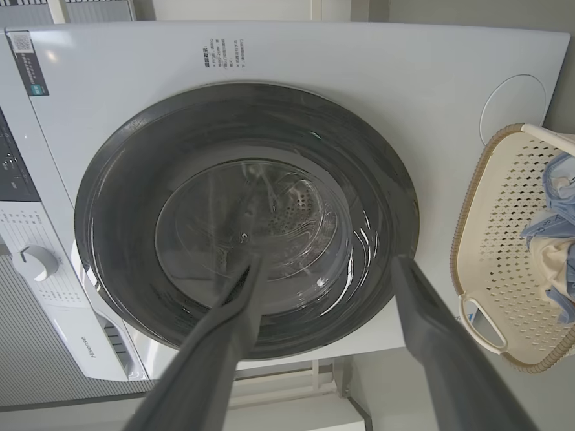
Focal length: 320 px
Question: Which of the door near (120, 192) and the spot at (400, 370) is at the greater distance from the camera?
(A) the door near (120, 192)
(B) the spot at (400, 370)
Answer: B

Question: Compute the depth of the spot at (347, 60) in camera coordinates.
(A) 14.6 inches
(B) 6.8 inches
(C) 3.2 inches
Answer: A

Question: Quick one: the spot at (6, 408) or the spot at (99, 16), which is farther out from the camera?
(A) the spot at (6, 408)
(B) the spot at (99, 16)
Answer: A

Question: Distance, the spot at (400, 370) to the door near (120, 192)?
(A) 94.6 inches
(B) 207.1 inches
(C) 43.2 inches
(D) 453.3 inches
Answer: C

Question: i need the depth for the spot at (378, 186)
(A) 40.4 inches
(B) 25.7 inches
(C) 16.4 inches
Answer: C

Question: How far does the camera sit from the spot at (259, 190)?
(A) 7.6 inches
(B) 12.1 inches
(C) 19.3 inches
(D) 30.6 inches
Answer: C

